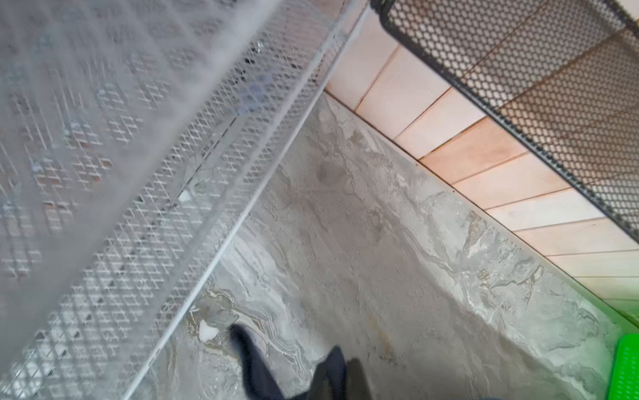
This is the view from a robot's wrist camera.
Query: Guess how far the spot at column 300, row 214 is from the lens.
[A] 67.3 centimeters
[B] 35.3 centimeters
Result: B
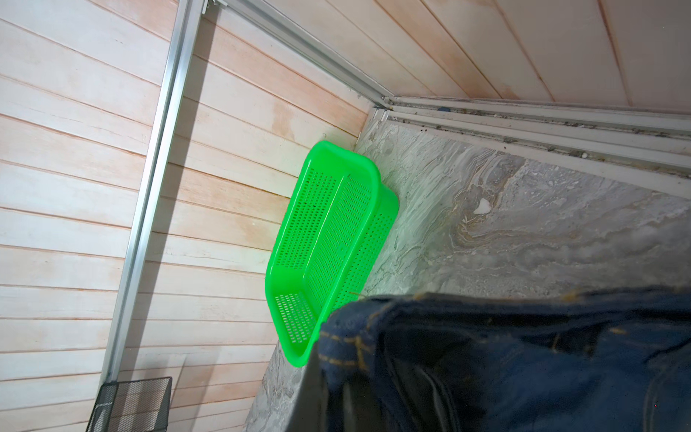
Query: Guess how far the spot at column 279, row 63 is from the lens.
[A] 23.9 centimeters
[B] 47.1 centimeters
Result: B
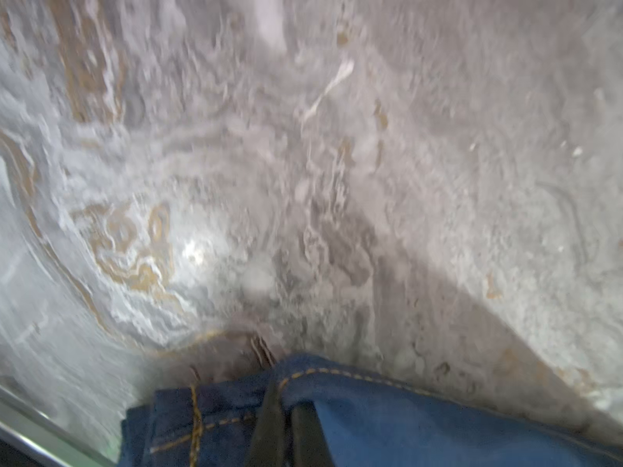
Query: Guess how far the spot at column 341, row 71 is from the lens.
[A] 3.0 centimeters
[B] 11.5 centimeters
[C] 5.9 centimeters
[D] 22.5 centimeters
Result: B
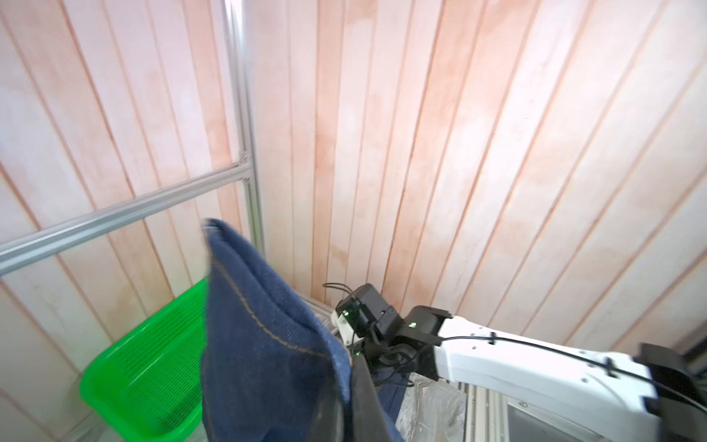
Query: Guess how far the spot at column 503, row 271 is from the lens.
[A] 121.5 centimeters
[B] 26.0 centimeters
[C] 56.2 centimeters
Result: C
